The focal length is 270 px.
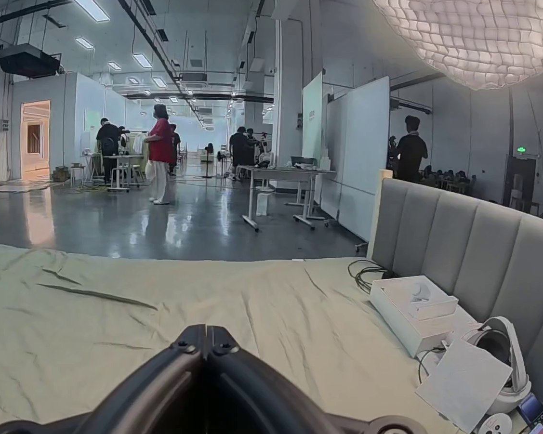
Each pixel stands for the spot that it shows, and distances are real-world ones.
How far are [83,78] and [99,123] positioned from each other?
1.370 m

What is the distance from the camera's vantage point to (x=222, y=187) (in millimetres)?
6003

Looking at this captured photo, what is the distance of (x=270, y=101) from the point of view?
22.540 ft

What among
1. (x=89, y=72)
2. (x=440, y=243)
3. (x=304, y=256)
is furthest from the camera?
(x=89, y=72)

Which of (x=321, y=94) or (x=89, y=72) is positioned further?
(x=89, y=72)

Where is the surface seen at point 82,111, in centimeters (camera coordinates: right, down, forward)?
(-479.3, -283.9, 561.7)

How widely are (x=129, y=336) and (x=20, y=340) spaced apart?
263 millimetres

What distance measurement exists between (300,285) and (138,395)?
87.2cm

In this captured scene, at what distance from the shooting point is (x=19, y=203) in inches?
132.60

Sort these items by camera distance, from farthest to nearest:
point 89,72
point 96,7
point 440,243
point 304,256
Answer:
point 89,72 > point 96,7 > point 304,256 > point 440,243

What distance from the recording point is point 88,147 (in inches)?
232.73

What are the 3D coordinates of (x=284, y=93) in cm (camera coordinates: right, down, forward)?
(40.4, -276.8, 585.0)

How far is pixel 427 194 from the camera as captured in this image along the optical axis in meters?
0.868

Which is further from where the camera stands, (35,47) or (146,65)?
(146,65)

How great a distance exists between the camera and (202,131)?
22.226ft

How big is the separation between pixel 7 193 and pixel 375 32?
974.8cm

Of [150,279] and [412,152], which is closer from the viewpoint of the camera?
[150,279]

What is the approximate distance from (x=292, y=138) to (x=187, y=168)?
2698mm

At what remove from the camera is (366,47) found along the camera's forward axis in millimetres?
6275

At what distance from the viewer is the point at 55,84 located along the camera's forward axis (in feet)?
16.614

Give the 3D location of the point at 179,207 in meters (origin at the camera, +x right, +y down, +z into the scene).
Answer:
(-1.409, -0.142, 4.055)

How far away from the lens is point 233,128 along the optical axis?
6874 mm

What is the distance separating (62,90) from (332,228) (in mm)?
7173
